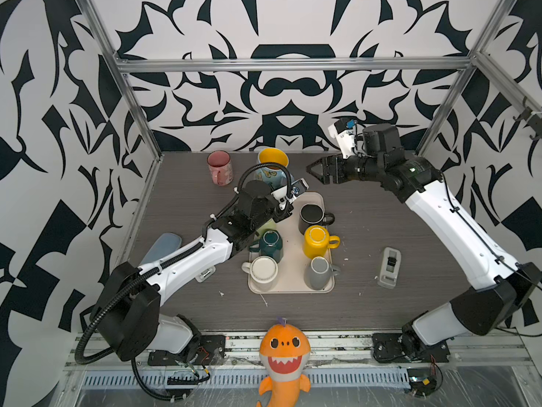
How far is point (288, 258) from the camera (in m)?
0.924
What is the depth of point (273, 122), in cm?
116.2
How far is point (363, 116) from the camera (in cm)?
115.2
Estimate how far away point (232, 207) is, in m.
0.642
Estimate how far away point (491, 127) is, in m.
0.875
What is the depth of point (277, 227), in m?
0.987
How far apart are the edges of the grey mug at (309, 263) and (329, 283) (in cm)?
10.1
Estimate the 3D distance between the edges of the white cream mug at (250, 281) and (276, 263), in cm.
8.9
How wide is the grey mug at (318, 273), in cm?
10.7
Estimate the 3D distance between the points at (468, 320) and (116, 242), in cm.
104.4
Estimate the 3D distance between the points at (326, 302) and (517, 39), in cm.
94.3
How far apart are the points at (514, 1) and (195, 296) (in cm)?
127.1
